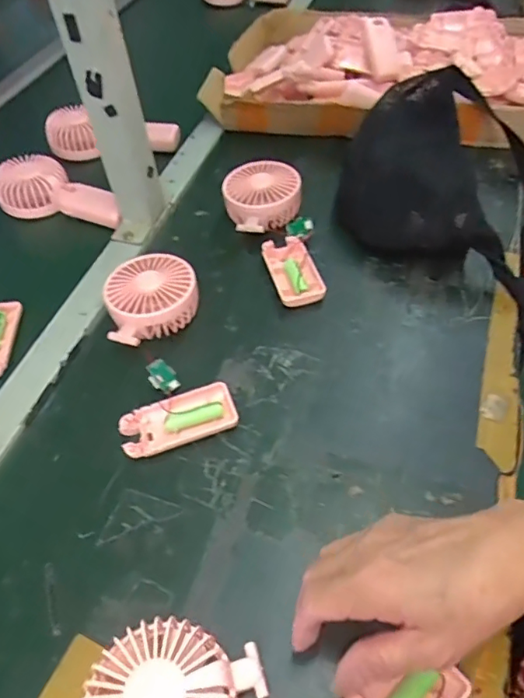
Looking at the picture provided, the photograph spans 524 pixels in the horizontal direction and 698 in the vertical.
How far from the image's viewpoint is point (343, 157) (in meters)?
0.664

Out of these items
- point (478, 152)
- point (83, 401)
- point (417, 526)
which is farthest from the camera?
point (478, 152)

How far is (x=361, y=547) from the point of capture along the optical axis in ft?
0.943

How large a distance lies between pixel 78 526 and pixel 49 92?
2.306 feet

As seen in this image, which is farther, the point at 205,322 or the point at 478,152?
the point at 478,152

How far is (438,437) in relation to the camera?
1.385 ft

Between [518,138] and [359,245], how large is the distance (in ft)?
0.841

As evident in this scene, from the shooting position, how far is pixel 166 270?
51.5 centimetres

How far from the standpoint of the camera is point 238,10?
115.2 cm

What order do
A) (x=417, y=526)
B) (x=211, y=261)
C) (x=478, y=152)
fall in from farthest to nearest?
1. (x=478, y=152)
2. (x=211, y=261)
3. (x=417, y=526)

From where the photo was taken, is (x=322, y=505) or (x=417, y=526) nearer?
(x=417, y=526)

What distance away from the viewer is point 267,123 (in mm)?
707

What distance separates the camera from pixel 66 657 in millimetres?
344

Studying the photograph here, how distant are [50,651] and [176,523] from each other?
11.3cm

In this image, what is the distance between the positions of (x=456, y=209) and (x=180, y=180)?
34.5 cm

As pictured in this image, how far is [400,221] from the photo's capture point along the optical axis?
55.1 cm

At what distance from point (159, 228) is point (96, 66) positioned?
0.195 m

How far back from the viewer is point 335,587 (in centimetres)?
28.0

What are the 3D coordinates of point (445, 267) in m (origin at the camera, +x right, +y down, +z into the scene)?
(0.185, -0.082, 0.534)

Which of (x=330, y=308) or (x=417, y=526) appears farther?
(x=330, y=308)

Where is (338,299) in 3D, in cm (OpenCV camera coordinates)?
(7.7, -5.0, 53.2)

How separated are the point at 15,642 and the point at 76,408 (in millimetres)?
186

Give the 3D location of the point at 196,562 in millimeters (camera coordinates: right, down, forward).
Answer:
(-47, 153, 377)
